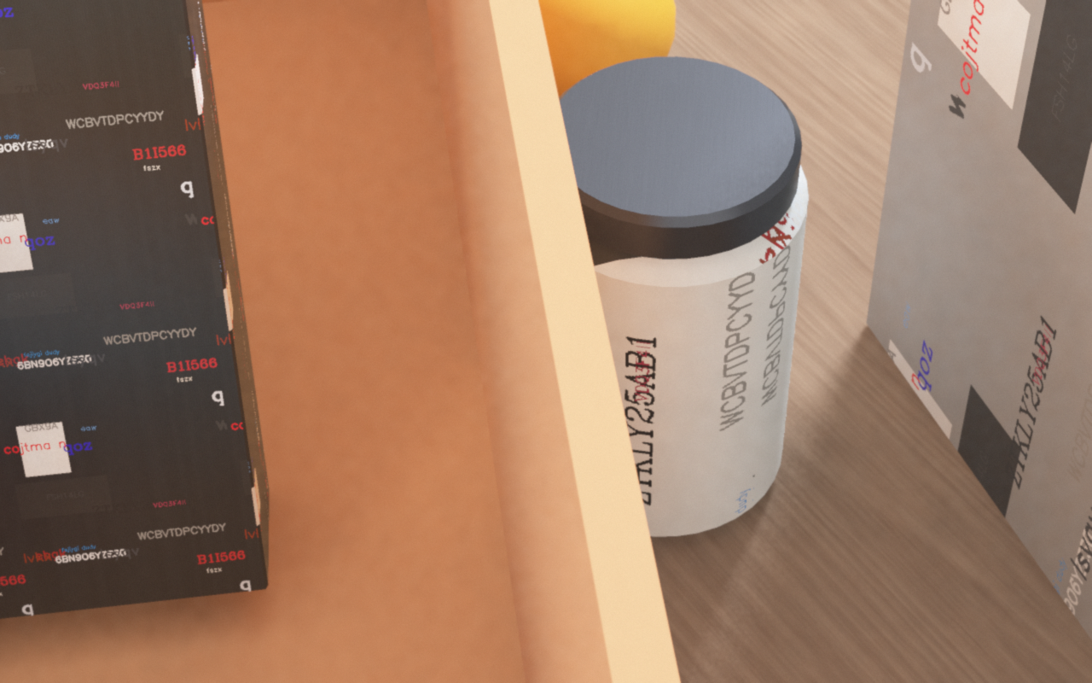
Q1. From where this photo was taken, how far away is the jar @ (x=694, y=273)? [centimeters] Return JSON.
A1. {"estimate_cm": 52.9}

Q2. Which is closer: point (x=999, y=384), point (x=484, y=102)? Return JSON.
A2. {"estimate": "point (x=484, y=102)"}

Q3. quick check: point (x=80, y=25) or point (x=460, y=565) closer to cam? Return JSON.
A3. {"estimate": "point (x=80, y=25)"}

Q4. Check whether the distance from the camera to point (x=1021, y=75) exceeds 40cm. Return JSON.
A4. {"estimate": true}

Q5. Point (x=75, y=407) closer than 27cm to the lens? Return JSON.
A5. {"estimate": false}

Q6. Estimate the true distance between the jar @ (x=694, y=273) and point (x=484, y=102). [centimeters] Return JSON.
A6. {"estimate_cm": 7.9}

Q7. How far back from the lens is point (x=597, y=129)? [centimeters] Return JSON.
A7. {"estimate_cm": 54.2}

